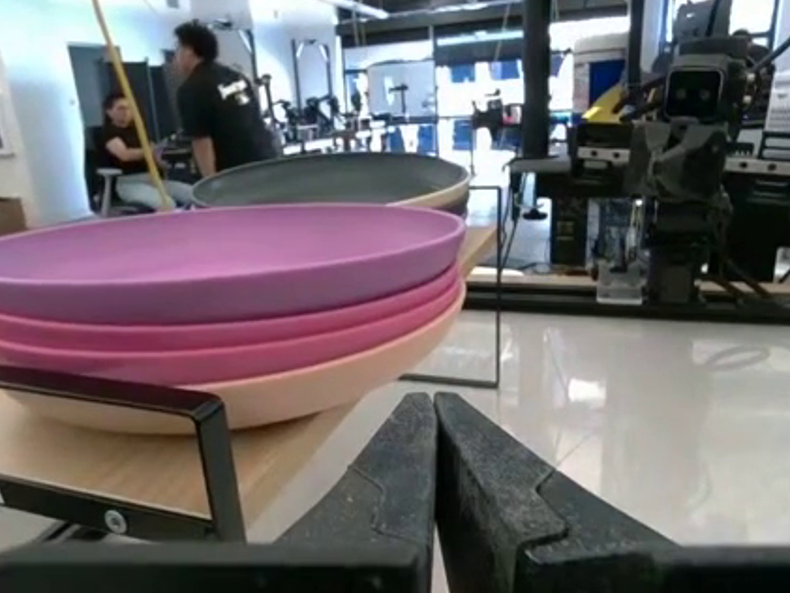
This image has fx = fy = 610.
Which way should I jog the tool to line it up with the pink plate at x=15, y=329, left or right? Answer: Left
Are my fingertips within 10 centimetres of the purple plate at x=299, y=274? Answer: Yes
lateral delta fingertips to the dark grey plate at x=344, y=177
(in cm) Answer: Left by 3.8 centimetres
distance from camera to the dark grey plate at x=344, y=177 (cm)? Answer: 49.4 centimetres
